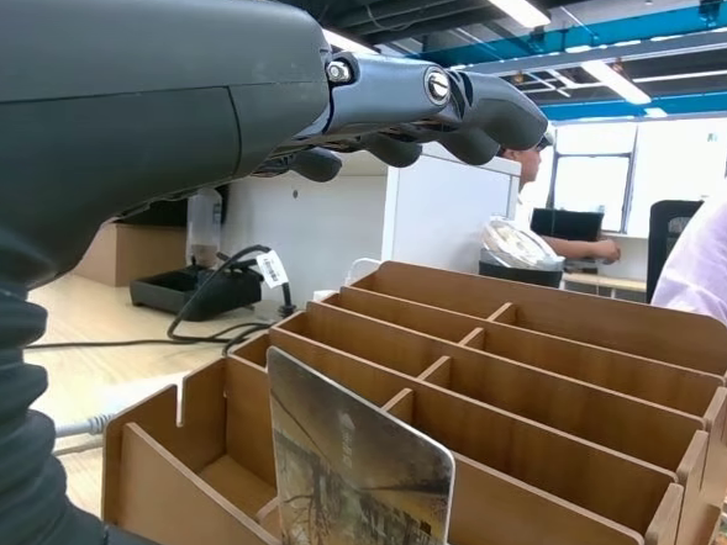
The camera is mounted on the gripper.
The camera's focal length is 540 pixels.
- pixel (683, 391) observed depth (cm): 18
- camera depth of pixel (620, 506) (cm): 15
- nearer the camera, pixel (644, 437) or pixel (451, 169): pixel (644, 437)
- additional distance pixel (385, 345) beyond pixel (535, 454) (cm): 7
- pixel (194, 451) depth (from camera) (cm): 24
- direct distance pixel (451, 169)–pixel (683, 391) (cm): 39
